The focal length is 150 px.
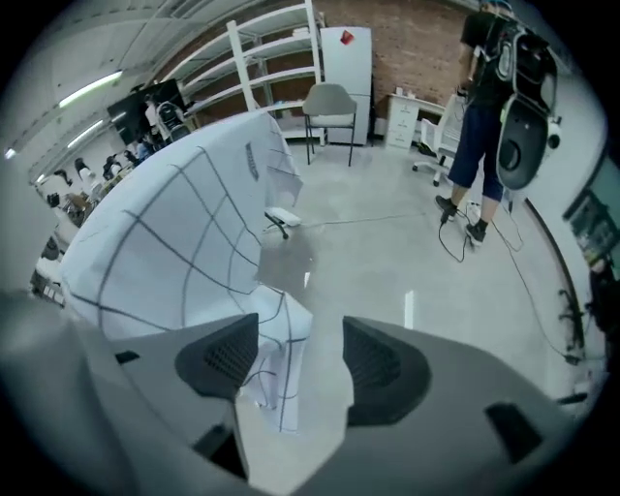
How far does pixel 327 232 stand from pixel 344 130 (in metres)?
1.658

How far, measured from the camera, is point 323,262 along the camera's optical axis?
753mm

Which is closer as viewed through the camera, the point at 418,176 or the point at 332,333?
the point at 332,333

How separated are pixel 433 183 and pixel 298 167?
1390mm

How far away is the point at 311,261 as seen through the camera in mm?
765

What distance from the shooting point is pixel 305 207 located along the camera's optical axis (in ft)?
3.352

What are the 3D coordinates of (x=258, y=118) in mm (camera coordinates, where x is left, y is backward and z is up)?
(124, -320, 359)

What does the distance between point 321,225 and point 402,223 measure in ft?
1.792

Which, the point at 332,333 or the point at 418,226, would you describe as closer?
the point at 332,333

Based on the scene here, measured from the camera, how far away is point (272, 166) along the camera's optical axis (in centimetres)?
50.7

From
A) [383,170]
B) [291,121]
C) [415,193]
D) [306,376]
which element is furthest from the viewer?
[291,121]

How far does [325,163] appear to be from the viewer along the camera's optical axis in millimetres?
1426

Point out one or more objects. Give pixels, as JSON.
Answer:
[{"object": "chair", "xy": [329, 102]}]

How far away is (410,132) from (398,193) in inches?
45.48

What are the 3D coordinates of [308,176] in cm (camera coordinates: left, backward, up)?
(-5.6, -128.6, 65.7)

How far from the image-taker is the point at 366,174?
48.27 inches

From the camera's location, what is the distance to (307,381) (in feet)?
1.469

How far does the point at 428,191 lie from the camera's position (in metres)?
1.020
